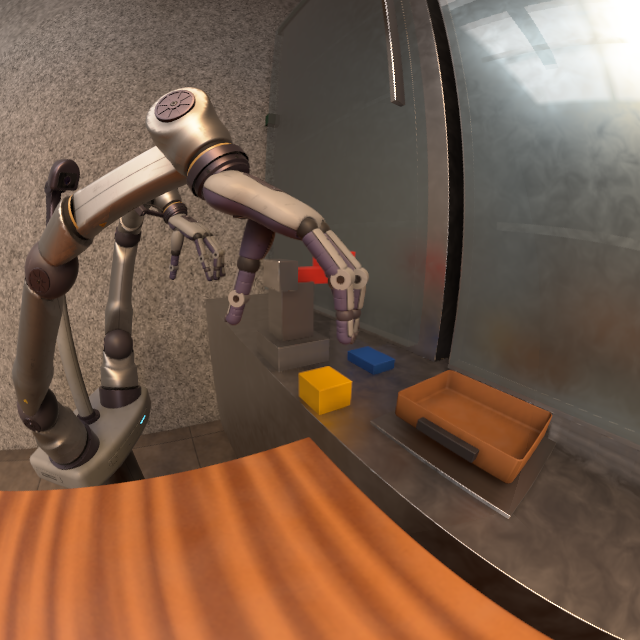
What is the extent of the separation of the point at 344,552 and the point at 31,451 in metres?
2.503

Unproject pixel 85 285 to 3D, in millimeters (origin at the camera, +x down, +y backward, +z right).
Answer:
(-211, -1285, -1433)

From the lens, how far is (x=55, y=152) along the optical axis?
0.935 metres

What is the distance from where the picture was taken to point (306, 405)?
1.917 ft

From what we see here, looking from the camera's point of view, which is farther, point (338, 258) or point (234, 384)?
point (234, 384)

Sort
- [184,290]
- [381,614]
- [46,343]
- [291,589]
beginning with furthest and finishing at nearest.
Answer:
[184,290] > [46,343] > [291,589] > [381,614]

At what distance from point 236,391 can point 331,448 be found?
79.4cm

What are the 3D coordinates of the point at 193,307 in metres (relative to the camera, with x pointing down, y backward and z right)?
(-0.082, -1.705, -0.827)

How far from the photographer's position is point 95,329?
4.506 ft

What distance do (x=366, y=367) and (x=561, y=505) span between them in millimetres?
580

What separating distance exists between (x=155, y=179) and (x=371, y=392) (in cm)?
59.8

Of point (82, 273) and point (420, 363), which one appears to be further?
point (82, 273)

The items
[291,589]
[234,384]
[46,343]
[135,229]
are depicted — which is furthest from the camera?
[234,384]

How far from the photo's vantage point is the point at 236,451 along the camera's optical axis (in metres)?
1.547

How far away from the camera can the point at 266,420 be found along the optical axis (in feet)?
2.767

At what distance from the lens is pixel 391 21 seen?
484mm

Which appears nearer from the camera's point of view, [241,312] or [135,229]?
[241,312]

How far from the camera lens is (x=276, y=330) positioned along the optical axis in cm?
79.3

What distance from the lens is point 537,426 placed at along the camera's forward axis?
39.4 cm

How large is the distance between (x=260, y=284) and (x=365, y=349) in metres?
1.265

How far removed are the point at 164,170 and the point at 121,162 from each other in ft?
5.223

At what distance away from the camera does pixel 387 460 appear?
41.6cm

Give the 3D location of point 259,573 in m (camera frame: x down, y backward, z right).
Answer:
(0.199, -0.153, -0.047)
